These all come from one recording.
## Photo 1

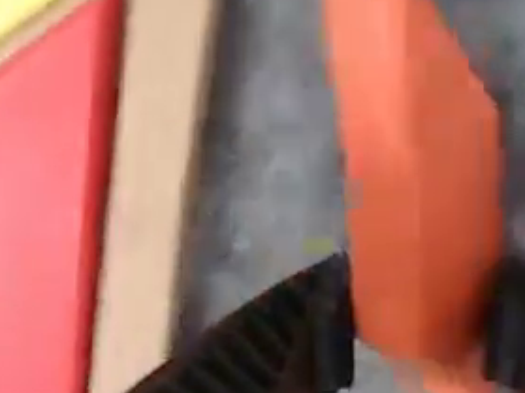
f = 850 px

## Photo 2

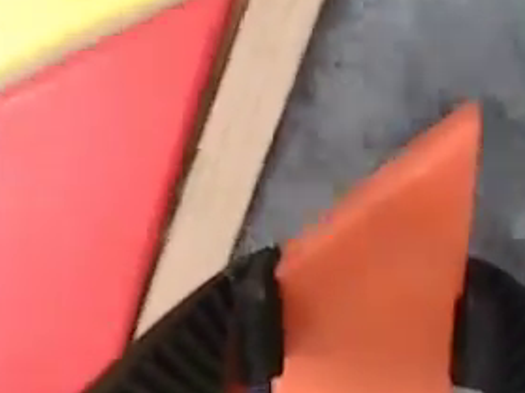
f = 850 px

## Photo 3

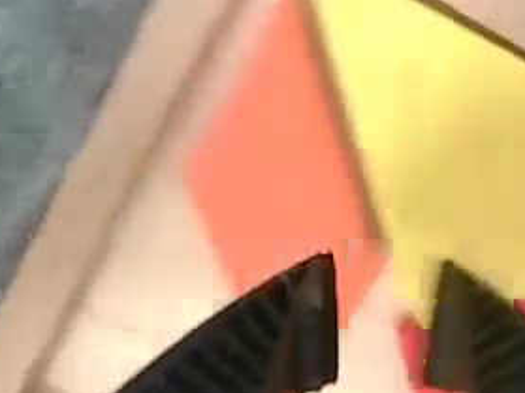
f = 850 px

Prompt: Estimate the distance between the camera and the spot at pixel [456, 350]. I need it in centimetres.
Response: 11.5 centimetres

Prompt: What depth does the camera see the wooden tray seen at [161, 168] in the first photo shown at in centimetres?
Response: 11.5 centimetres

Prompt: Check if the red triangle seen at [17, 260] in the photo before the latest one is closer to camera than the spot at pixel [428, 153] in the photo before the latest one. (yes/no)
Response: No

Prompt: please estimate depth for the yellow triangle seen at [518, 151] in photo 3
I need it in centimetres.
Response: 13.5 centimetres

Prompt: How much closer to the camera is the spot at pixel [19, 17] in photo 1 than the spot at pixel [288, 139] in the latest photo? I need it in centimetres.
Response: 3.5 centimetres

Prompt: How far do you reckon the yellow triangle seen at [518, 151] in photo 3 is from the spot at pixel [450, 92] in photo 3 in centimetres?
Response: 1.5 centimetres

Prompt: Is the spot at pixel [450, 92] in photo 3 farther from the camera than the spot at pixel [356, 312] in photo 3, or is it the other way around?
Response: The spot at pixel [356, 312] in photo 3

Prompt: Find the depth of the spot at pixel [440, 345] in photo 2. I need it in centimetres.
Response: 12.4 centimetres

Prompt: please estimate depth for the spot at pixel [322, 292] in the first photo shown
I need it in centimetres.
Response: 11.5 centimetres

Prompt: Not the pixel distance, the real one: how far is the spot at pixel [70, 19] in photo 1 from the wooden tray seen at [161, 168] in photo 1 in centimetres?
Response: 2.2 centimetres

